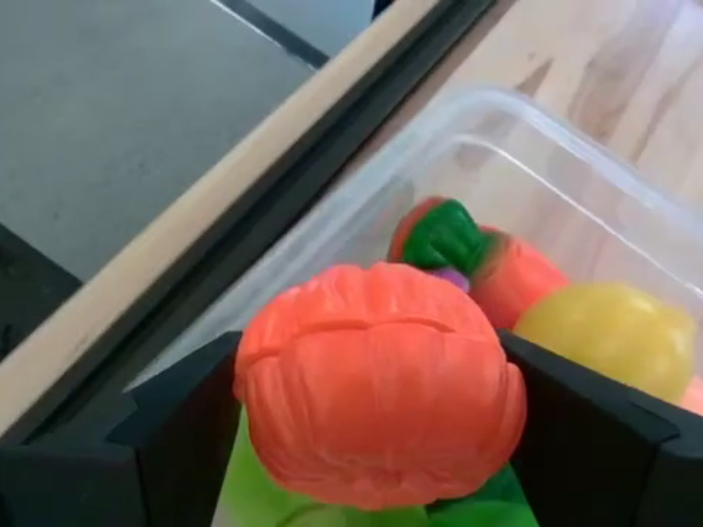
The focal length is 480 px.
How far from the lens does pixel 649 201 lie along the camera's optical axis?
249 mm

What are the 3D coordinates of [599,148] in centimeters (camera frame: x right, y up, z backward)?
(12.9, 6.0, -25.8)

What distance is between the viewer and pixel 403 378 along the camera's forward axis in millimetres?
74

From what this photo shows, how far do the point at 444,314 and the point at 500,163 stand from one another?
0.178 metres

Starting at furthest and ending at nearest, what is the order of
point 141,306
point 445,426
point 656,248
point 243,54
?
point 243,54
point 656,248
point 141,306
point 445,426

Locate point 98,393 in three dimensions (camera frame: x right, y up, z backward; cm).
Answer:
(-7.9, -4.1, -14.2)

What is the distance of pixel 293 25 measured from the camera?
1383 mm

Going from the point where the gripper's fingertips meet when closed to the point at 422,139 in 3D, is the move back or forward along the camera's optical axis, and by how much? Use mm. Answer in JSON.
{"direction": "forward", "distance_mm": 43}

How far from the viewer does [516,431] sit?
8.1 centimetres

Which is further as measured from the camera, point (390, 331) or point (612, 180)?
point (612, 180)

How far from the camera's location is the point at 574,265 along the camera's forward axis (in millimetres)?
222

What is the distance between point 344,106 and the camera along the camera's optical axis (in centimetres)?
21.4

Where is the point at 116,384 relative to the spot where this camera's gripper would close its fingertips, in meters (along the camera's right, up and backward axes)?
(-0.076, -0.018, -0.033)

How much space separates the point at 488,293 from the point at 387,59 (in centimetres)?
14.0

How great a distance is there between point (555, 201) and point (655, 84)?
0.121m

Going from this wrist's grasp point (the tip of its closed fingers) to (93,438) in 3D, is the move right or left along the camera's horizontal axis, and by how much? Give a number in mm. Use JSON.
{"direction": "left", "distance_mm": 35}

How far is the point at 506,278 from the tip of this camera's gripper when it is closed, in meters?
0.067

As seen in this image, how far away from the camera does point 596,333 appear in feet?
0.422

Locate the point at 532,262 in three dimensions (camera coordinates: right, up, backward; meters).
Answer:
(0.058, 0.000, -0.159)

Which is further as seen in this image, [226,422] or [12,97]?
[12,97]

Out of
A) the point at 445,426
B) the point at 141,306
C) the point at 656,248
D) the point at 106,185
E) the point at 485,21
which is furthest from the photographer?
the point at 106,185

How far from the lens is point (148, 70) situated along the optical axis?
1.240m

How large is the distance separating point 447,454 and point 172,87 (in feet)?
4.443

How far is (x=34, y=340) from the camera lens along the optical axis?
15.8 cm

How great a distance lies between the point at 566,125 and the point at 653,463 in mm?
236

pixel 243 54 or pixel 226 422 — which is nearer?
pixel 226 422

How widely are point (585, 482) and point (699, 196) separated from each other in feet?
0.802
